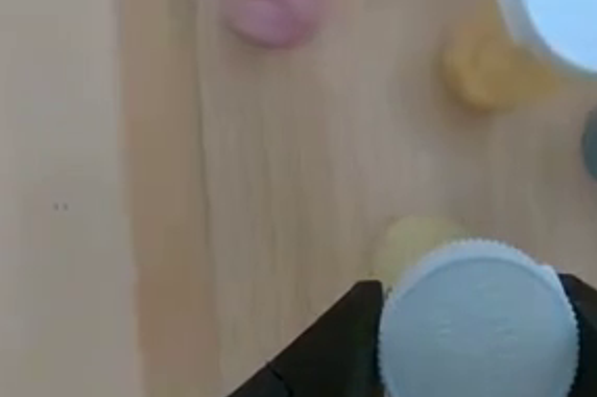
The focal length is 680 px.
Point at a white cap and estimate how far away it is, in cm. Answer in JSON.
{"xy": [479, 327], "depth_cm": 8.6}
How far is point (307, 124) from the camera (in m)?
0.152
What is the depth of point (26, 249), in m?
0.186
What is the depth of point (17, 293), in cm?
18.5
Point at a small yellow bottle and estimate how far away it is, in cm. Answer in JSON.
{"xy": [581, 19], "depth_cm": 9.7}
